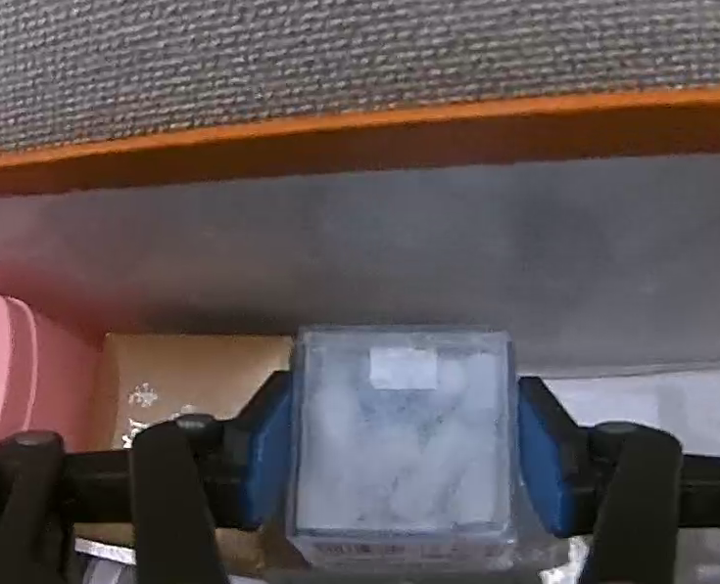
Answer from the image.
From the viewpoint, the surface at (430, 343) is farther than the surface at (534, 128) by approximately 4cm.
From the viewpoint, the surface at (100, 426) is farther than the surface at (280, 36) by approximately 5cm.
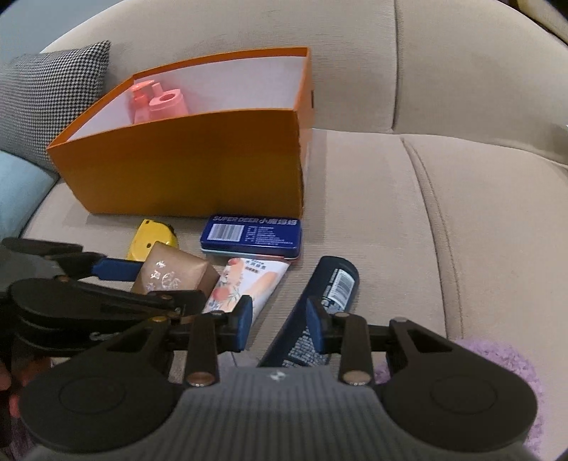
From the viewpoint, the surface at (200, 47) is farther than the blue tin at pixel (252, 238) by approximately 9cm.
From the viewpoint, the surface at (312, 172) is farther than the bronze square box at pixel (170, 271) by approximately 11cm.
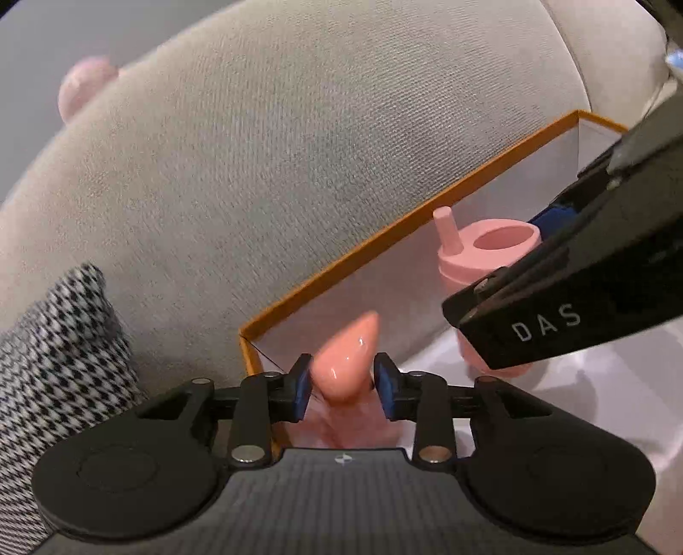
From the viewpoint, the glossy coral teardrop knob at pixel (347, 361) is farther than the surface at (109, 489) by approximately 9cm.
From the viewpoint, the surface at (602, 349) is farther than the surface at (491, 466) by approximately 10cm.
